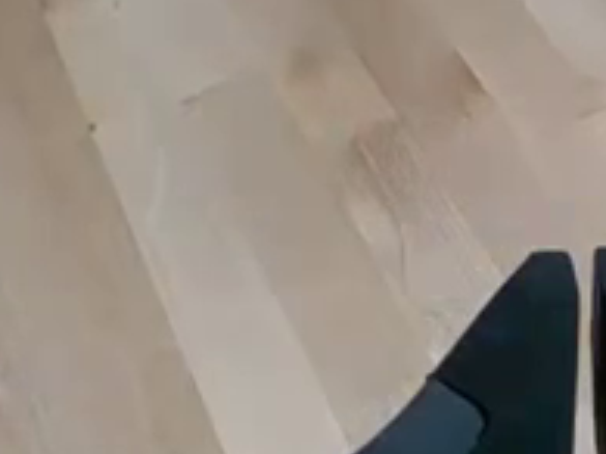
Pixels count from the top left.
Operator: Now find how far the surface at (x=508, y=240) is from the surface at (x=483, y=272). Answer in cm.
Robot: 2.0 cm
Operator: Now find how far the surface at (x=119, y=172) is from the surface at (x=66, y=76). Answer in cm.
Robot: 7.5 cm
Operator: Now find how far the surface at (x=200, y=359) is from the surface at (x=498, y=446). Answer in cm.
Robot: 40.4 cm
